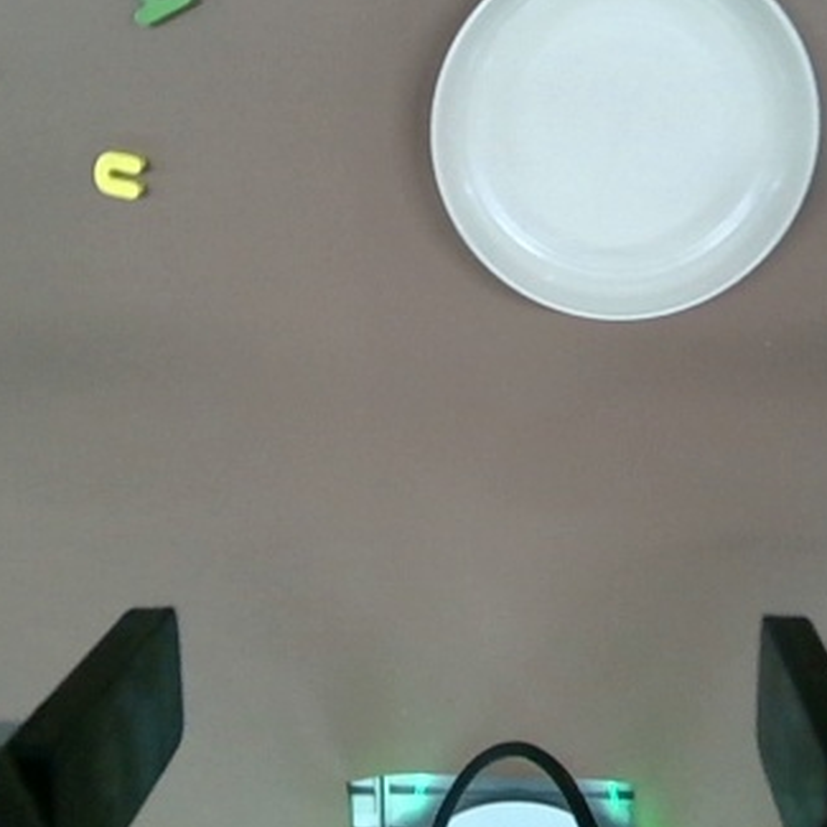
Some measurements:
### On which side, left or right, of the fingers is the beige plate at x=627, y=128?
Confirmed: right.

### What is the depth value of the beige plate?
Roughly 51.9 cm from the viewpoint.

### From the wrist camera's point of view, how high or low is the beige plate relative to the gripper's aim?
9.7 cm up.

